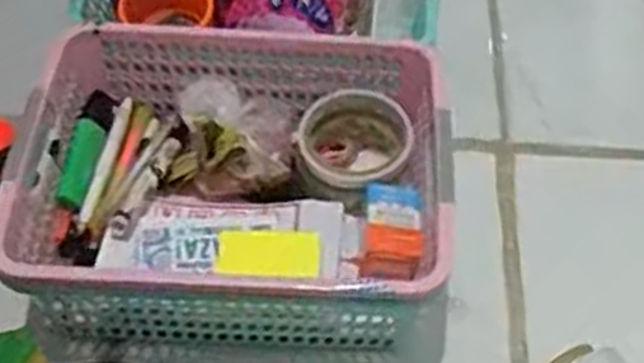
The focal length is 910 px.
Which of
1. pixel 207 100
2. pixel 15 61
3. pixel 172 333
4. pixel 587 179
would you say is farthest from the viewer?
pixel 15 61

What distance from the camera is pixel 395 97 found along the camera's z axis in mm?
784

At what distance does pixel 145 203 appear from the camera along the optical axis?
0.727 m

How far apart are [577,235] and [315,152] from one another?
0.264m

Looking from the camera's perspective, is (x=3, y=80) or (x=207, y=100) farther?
(x=3, y=80)

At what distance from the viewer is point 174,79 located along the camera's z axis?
0.773 meters

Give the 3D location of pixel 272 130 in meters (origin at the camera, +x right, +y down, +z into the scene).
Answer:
(-0.041, -0.043, 0.773)

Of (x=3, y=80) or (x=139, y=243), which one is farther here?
(x=3, y=80)

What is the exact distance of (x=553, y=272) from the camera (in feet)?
2.814

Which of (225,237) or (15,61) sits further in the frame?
(15,61)

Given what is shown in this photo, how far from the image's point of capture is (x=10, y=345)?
630mm

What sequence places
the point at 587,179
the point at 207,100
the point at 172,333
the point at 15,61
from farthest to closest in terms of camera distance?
the point at 15,61 > the point at 587,179 > the point at 207,100 > the point at 172,333

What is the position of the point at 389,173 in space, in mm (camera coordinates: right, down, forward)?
(54, -7, 734)

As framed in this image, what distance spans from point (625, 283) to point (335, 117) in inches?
12.82

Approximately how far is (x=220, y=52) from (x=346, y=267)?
0.207 metres

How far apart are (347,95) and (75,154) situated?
8.86 inches

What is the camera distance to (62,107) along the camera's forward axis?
753mm

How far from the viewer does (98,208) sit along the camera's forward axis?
2.367 ft

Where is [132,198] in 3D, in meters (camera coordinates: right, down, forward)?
(-0.146, 0.014, 0.720)

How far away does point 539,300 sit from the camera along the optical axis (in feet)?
2.822

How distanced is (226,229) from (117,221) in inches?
3.19

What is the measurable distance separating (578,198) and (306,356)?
31.4cm

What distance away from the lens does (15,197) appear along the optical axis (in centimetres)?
64.8
